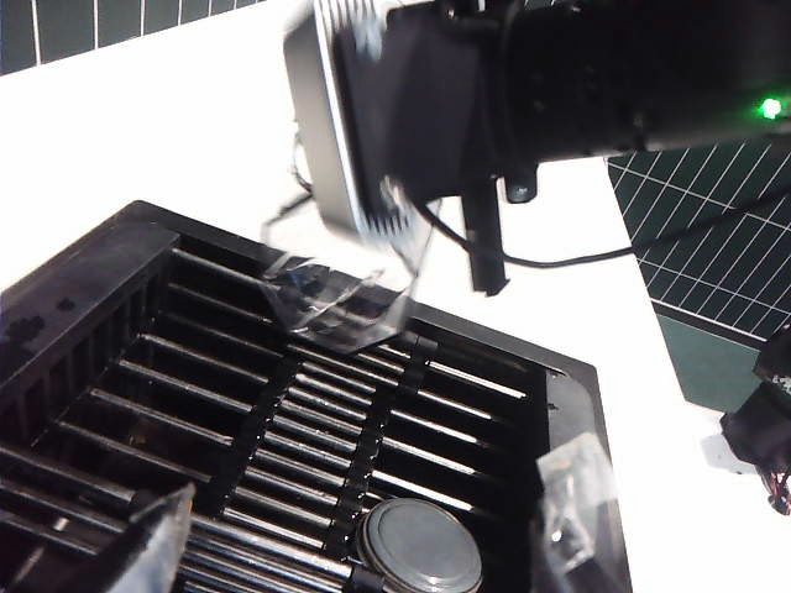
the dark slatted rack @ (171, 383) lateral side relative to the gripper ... Left.
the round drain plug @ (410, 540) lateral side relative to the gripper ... Right.
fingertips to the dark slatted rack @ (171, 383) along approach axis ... 257 mm.
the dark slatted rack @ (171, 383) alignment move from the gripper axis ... Left 161 mm and down 170 mm.
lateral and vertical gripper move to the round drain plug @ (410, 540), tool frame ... Right 11 mm and down 218 mm.
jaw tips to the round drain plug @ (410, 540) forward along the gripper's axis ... 165 mm.
